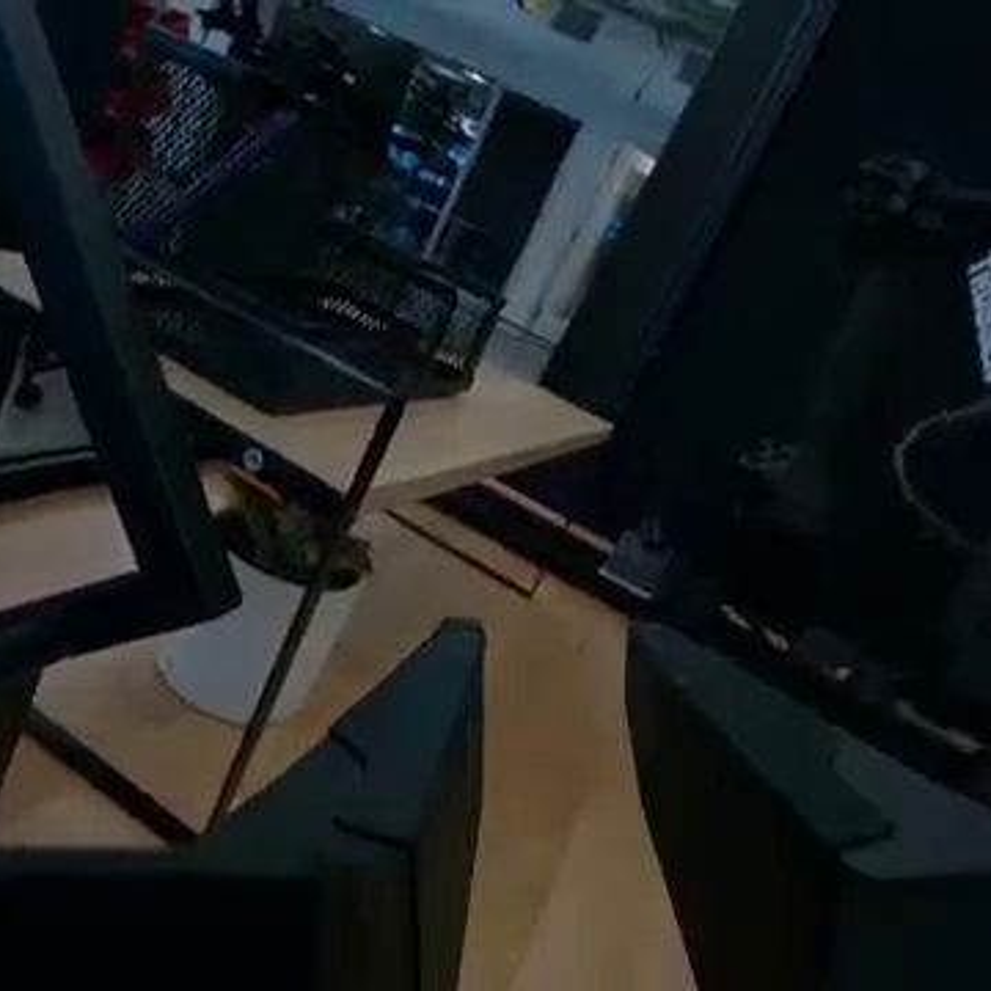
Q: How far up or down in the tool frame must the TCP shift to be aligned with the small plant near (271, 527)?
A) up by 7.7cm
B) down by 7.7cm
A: B
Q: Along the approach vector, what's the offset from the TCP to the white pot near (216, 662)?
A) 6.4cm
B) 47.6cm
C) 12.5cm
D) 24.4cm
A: D
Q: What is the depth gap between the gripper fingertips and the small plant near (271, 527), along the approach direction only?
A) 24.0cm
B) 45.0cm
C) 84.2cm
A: A
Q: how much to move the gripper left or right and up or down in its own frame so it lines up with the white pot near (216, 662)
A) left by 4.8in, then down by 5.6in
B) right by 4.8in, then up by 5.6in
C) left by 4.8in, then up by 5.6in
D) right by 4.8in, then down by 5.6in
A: A
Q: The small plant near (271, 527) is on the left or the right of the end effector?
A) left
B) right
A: A
